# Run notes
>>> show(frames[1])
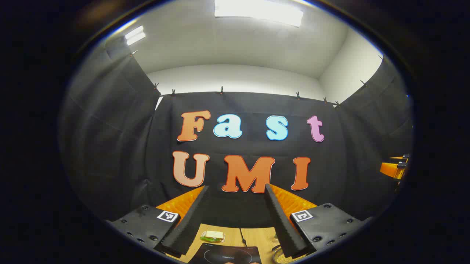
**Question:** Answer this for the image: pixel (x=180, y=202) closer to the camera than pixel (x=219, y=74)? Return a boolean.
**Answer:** True

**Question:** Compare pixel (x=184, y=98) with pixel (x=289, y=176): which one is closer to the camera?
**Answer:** pixel (x=289, y=176)

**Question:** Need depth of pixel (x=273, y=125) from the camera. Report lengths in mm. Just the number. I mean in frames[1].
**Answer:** 866

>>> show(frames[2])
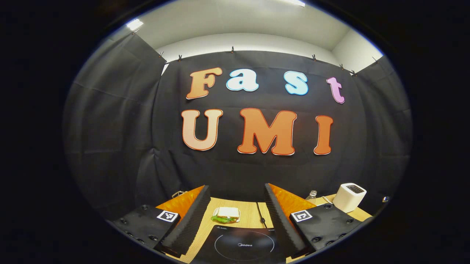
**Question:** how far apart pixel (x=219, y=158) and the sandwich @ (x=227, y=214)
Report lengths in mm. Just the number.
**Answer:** 396

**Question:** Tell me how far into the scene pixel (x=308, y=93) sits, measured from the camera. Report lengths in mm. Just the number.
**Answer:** 643

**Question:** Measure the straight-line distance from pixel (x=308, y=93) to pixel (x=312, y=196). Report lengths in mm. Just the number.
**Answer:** 693

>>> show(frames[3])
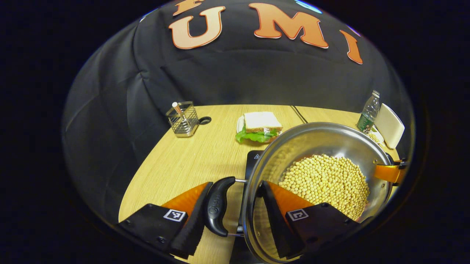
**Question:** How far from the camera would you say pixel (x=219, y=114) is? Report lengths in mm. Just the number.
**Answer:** 546

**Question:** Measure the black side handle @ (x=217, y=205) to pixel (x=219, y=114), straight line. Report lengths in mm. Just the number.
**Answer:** 487

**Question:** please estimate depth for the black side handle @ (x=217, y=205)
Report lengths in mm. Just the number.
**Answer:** 95

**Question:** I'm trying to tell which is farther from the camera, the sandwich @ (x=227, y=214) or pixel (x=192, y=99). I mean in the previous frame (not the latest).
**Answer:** pixel (x=192, y=99)

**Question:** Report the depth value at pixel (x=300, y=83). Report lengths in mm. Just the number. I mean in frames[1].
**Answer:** 2147

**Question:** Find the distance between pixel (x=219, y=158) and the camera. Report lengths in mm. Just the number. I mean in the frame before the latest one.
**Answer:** 729

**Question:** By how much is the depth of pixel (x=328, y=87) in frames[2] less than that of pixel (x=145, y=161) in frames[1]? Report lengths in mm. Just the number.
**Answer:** 107

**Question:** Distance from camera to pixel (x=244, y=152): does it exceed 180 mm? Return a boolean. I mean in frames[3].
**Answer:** True

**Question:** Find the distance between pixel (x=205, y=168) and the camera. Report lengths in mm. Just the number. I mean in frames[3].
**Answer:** 323

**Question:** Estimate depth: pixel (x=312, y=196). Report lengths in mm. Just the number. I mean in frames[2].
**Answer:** 342

